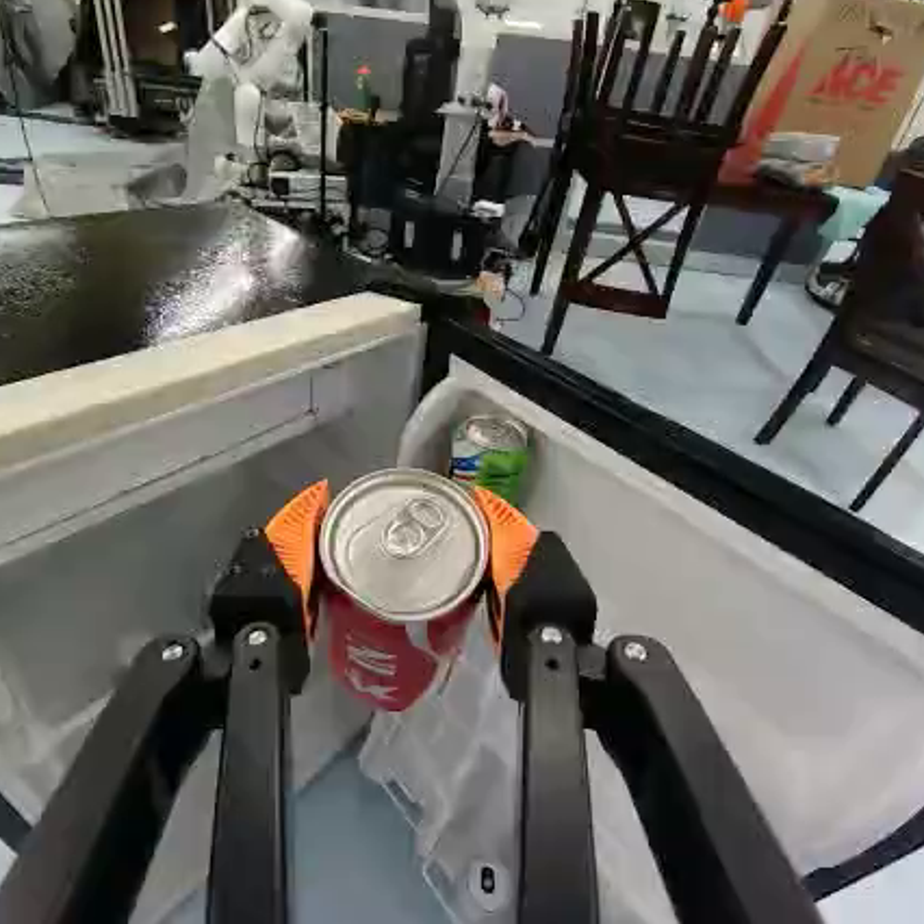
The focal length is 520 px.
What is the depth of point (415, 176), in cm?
266.8
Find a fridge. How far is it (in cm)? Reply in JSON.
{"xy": [5, 539], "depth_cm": 34.7}
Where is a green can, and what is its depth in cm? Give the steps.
Location: (491, 441)
Edge pixels: (452, 447), (526, 464)
Span in pixels = √((526 − 452)² + (464 − 447)²) = 76 px
Real span ≈ 5.8 cm
Distance = focal length × real span ÷ span in pixels = 520 × 5.8 ÷ 76 = 39.7 cm
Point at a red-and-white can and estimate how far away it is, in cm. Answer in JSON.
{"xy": [404, 532], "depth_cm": 17.6}
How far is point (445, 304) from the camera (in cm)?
46.3
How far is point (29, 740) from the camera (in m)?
0.429
